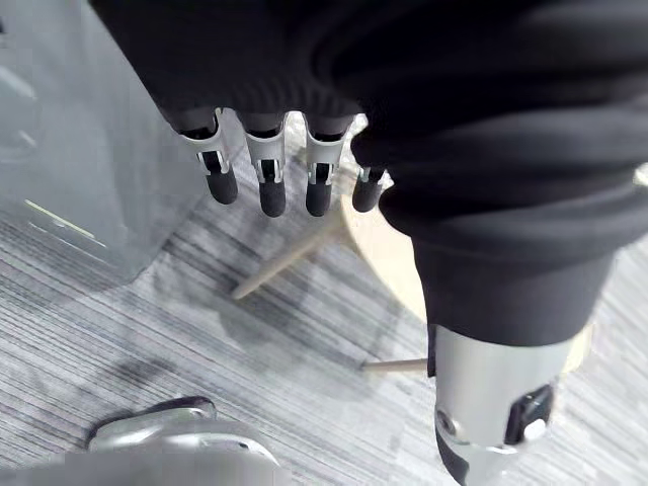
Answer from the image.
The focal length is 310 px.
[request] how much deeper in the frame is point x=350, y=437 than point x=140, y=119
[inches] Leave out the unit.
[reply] 13.1
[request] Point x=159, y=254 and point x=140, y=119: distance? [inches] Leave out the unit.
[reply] 13.6
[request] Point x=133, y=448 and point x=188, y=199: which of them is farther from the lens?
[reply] point x=188, y=199
